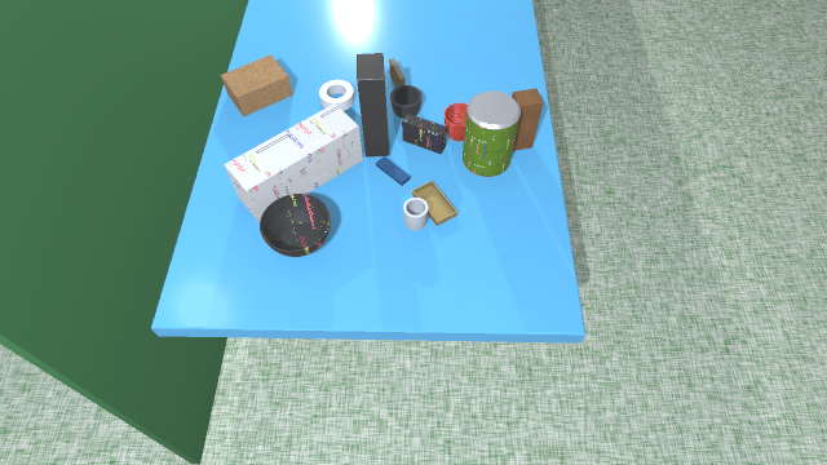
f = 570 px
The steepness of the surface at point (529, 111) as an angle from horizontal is 89 degrees.
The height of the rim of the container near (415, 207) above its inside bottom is 32 millimeters.
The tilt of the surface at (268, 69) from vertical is 90 degrees.
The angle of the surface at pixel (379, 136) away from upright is 0 degrees.
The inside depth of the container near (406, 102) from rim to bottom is 25 millimeters.
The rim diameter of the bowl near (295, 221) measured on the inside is 91 millimeters.
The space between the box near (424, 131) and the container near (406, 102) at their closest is 29 millimeters.
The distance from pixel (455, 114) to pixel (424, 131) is 75 millimeters.
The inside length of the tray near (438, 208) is 64 millimeters.
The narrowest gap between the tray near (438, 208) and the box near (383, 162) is 21 millimeters.
